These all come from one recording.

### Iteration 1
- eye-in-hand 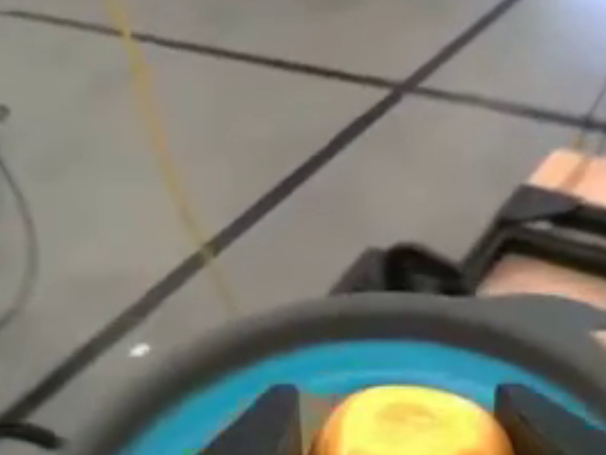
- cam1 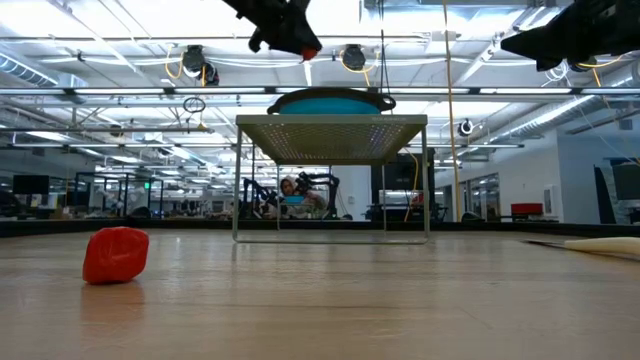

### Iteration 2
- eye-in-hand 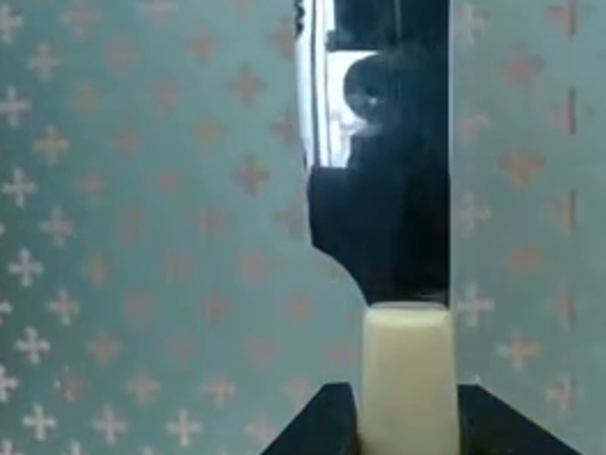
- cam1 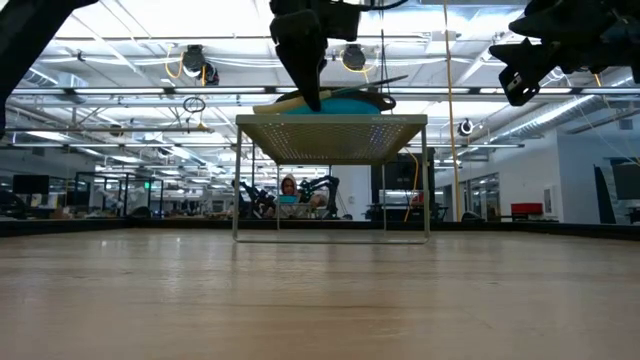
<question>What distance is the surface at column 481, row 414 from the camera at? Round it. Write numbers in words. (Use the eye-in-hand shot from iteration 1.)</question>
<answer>Nine centimetres</answer>
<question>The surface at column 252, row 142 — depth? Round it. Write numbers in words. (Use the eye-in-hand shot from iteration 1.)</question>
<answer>Two hundred sixty-two centimetres</answer>
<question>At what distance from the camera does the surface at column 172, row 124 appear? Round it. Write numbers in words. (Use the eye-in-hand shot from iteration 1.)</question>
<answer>Two hundred eighty-two centimetres</answer>
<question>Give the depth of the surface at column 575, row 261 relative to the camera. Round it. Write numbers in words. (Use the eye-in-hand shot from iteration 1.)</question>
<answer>Sixty centimetres</answer>
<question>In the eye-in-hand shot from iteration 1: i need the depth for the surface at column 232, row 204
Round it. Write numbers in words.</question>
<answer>Two hundred thirty-two centimetres</answer>
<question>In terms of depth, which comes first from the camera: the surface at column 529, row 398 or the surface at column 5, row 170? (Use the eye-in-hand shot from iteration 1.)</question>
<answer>The surface at column 529, row 398</answer>
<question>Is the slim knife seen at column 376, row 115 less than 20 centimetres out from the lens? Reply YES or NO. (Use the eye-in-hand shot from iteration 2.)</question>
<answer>YES</answer>
